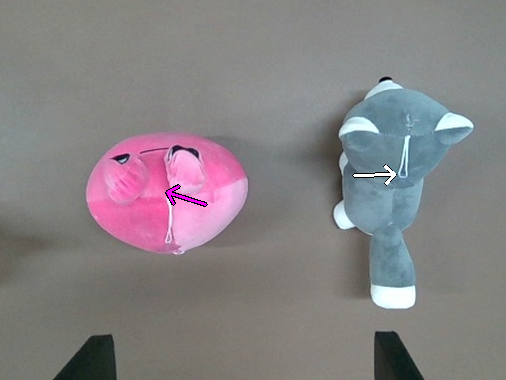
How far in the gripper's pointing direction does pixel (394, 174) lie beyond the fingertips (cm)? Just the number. 32.1
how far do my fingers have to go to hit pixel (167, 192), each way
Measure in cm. left by 9.7, up by 1.3, forward by 29.8
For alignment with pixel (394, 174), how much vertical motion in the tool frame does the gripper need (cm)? up by 2.9
